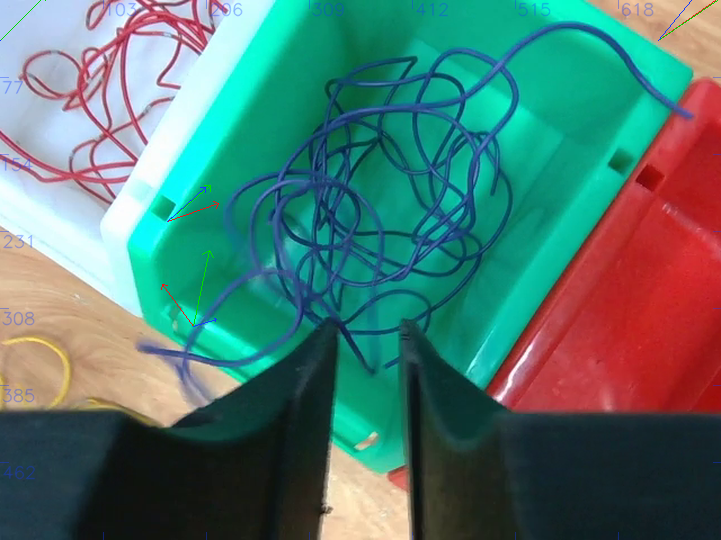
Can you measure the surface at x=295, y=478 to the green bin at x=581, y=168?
0.131 metres.
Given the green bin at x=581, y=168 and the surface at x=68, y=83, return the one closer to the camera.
The green bin at x=581, y=168.
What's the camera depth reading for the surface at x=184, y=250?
0.175 metres.
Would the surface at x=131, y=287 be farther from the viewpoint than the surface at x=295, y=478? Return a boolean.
True
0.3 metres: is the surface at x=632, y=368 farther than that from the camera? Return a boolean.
False
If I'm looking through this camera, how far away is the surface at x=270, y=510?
0.069 metres.
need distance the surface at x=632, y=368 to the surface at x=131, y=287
0.219 metres.
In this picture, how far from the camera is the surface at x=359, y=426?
0.190 metres.
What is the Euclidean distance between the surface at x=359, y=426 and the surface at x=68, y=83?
0.204 metres.
